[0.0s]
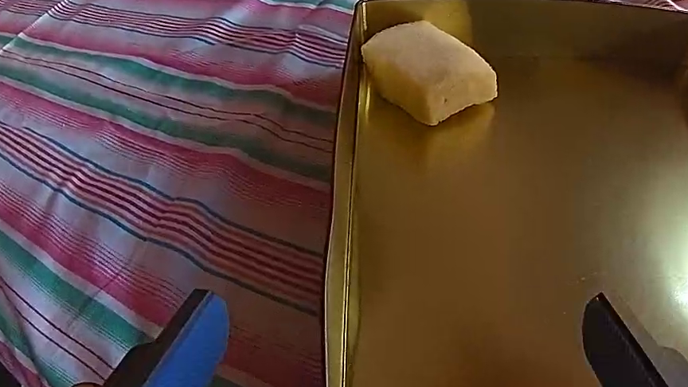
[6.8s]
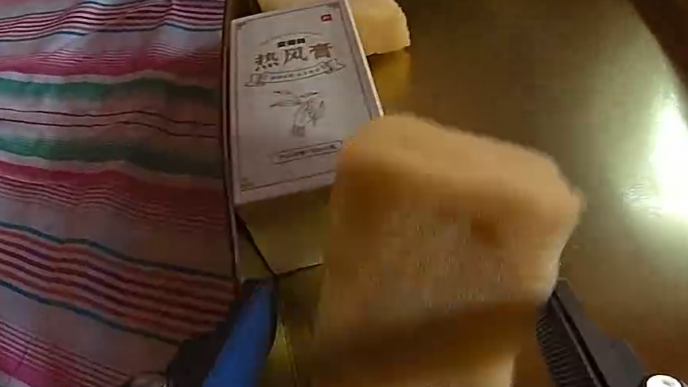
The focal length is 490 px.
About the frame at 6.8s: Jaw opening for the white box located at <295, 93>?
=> ~0.051 m.
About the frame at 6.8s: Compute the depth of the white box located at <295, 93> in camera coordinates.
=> ~0.165 m.
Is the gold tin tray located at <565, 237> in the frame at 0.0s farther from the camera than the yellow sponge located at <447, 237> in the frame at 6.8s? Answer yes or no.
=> Yes.
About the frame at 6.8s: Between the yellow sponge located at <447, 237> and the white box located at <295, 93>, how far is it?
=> ~0.087 m.
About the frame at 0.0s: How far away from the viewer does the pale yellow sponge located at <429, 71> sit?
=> ~0.290 m.
